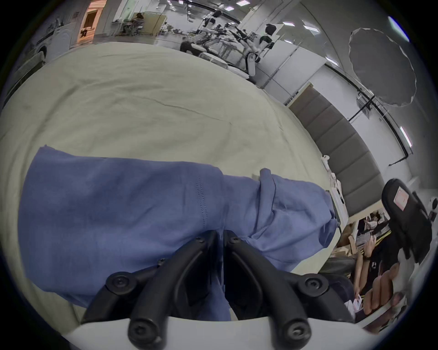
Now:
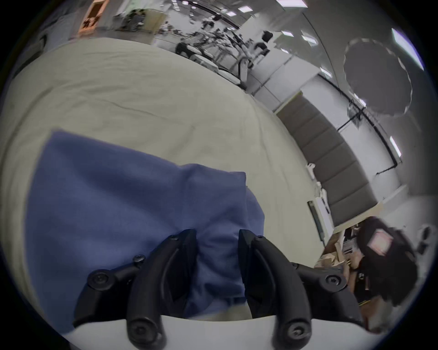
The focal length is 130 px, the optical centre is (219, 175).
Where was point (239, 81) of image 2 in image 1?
[248, 76]
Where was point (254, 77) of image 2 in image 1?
[262, 71]
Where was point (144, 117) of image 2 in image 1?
[186, 115]
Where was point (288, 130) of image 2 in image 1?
[301, 123]
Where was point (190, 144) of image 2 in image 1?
[231, 140]
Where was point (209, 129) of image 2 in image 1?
[241, 126]
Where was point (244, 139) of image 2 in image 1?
[269, 134]
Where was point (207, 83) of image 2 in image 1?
[226, 81]
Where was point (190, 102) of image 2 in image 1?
[219, 101]
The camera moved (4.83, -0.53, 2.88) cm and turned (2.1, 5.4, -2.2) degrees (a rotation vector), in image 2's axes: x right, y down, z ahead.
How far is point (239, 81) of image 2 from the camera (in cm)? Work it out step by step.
Match in image 1: (248, 76)
Lens distortion: too large to triangulate
Depth by eye ≈ 202.5 cm
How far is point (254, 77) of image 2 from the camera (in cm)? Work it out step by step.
Match in image 1: (262, 71)
Lens distortion: too large to triangulate
Depth by eye ≈ 298.6 cm
